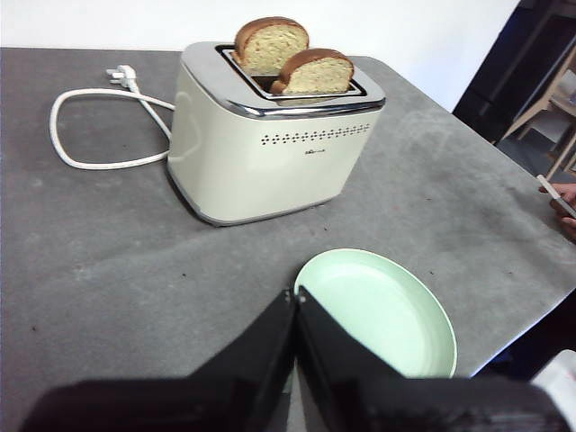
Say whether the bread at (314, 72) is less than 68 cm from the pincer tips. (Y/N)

Y

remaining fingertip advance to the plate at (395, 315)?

approx. 12.3 in

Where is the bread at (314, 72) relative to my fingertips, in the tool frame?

right by 0.9 in, up by 2.5 in, forward by 14.1 in

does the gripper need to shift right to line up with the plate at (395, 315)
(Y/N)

Y

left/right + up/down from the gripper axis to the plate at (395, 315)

right by 4.9 in, down by 8.6 in

